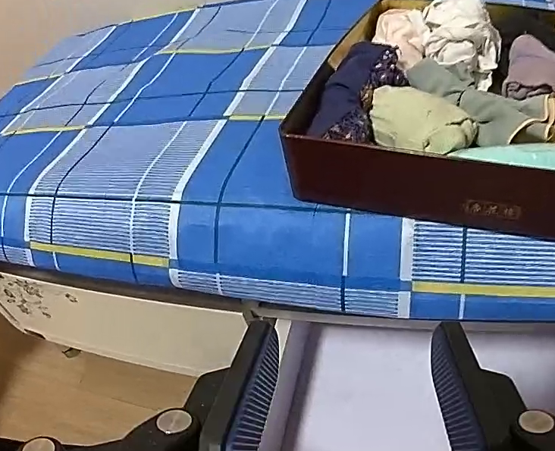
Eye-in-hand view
### Which is nearer in depth, the spot at (144, 399) or the spot at (59, 288)?
The spot at (59, 288)

### Who's closer to the camera, the spot at (177, 250) or the spot at (324, 167)?
The spot at (324, 167)

### How much is the distance from the spot at (59, 288) to the spot at (144, 399)?
271 mm

### What distance is the spot at (211, 208) from the camera at?
351 mm

